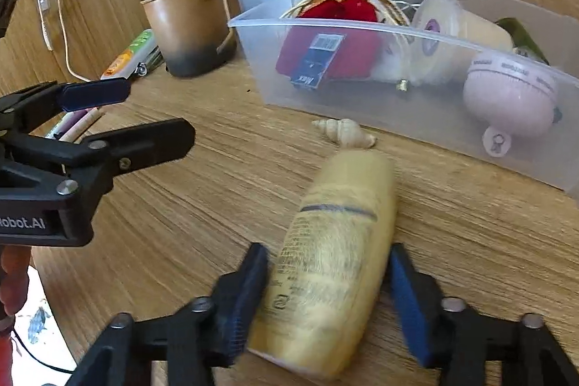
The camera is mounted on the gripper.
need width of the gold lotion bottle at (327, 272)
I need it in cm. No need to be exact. Roughly 4 cm
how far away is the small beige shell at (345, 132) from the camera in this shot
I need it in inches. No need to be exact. Roughly 7 in
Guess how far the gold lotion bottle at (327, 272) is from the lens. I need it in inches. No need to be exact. Roughly 4 in
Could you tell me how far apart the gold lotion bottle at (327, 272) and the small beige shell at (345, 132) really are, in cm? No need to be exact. Roughly 10 cm
